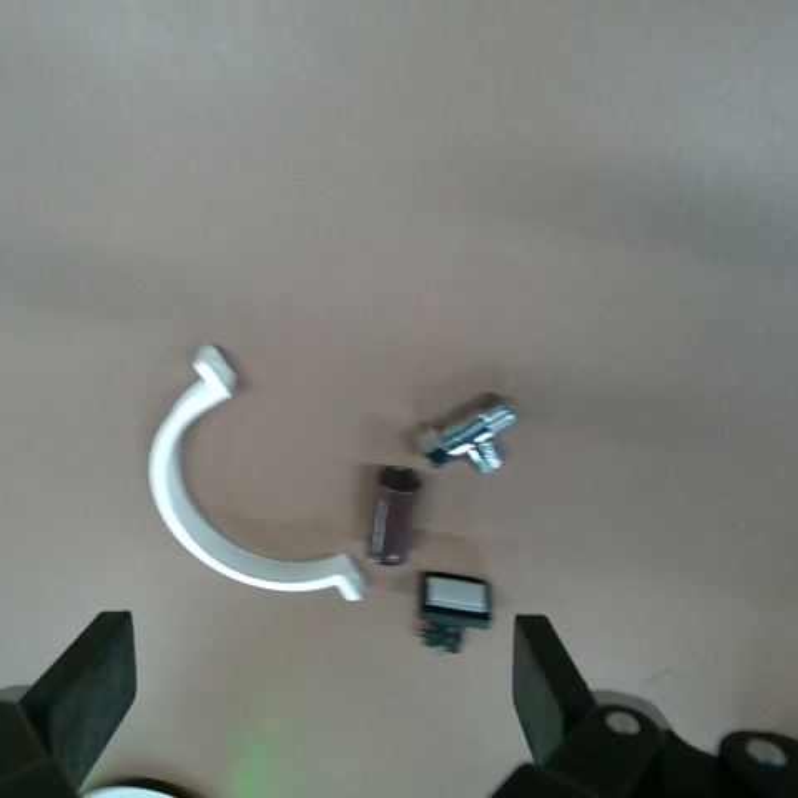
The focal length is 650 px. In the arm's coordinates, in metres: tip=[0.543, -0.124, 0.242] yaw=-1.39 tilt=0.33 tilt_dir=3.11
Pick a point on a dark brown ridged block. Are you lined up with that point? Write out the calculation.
Dark brown ridged block: pixel (393, 512)
Going straight down, the gripper lands at: (375, 346)
Offset right in the image ~ 0.011 m
Offset up in the image ~ -0.105 m
Image right, in the arm's axes = (cos(yaw), sin(yaw)) = (cos(-1.39), sin(-1.39)) = (0.180, -0.984)
Image up, in the arm's axes = (-sin(yaw), cos(yaw)) = (0.984, 0.180)
Move = offset right * image right + offset up * image up = 0.011 * (0.180, -0.984) + (-0.105) * (0.984, 0.180) = (-0.101, -0.030) m
Target = tip + move = (0.543, -0.124) + (-0.101, -0.030) = (0.442, -0.154) m
Length of the move = sqrt((-0.101)**2 + (-0.030)**2) = 0.105 m
Lined up (within 0.02 m)? 0.105 >= 0.02, so no
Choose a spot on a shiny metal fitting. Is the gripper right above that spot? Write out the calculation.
Shiny metal fitting: pixel (471, 434)
Going straight down, the gripper lands at: (375, 346)
Offset right in the image ~ 0.059 m
Offset up in the image ~ -0.050 m
Image right, in the arm's axes = (cos(yaw), sin(yaw)) = (cos(-1.39), sin(-1.39)) = (0.180, -0.984)
Image up, in the arm's axes = (-sin(yaw), cos(yaw)) = (0.984, 0.180)
Move = offset right * image right + offset up * image up = 0.059 * (0.180, -0.984) + (-0.050) * (0.984, 0.180) = (-0.039, -0.067) m
Target = tip + move = (0.543, -0.124) + (-0.039, -0.067) = (0.504, -0.191) m
Length of the move = sqrt((-0.039)**2 + (-0.067)**2) = 0.078 m
Lined up (within 0.02 m)? 0.078 >= 0.02, so no
